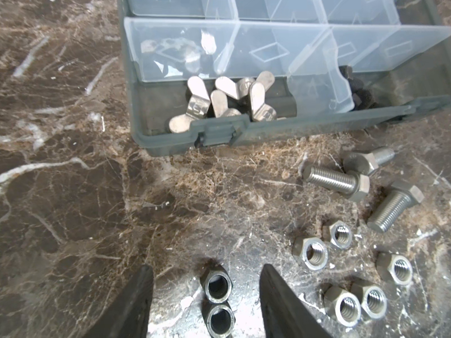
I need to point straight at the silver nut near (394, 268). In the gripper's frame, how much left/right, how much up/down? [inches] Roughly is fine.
Right: 7 in and down: 3 in
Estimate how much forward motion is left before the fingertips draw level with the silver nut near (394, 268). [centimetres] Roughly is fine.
6 cm
